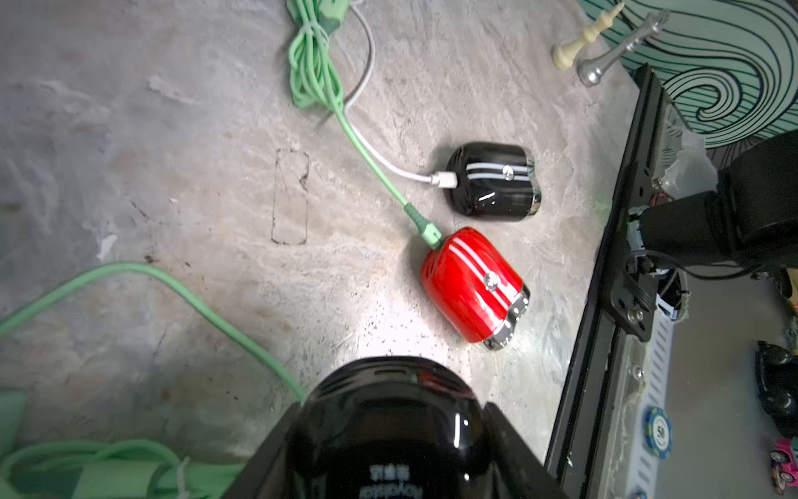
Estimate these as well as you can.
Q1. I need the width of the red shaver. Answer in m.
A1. 0.066 m.

